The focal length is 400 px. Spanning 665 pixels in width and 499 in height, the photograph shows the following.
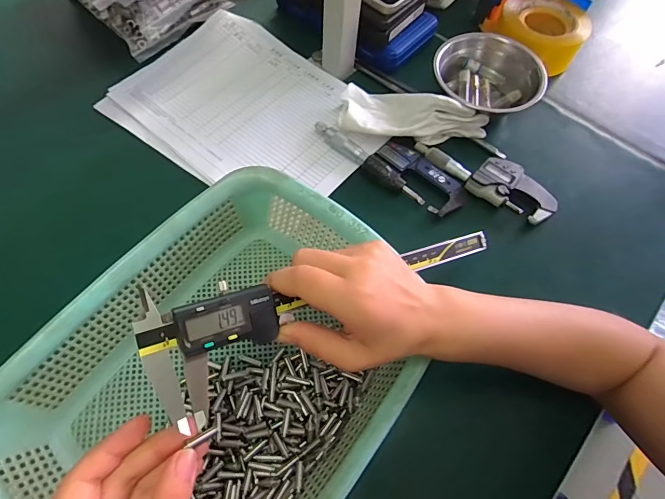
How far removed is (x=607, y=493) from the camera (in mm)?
912

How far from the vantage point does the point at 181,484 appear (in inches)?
8.57

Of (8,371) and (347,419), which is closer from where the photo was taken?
(8,371)

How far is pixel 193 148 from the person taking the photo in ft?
1.500

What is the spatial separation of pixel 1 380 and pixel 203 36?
1.473ft

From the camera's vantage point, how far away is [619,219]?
443 millimetres

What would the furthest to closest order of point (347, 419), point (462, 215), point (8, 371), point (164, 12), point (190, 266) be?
point (164, 12)
point (462, 215)
point (190, 266)
point (347, 419)
point (8, 371)

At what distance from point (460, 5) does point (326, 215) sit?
0.501 meters

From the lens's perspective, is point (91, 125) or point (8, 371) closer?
point (8, 371)

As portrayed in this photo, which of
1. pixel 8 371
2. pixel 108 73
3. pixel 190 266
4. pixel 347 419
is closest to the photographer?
pixel 8 371

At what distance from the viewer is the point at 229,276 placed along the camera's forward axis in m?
0.373

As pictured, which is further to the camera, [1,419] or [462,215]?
[462,215]

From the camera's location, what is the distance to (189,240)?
33.3cm

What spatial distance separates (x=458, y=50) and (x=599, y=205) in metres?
0.240

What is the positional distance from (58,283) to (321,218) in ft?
1.098

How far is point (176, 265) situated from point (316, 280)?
0.518ft

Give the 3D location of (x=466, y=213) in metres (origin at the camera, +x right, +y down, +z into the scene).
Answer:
(0.146, -0.039, 0.438)

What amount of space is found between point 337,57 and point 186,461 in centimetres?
43.8

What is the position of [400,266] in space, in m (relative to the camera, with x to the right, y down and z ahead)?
(0.047, 0.012, 0.276)

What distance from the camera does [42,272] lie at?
1.506 feet

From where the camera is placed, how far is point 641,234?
43.9 cm

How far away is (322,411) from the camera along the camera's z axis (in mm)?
329

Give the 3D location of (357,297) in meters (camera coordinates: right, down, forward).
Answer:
(0.015, 0.029, 0.238)
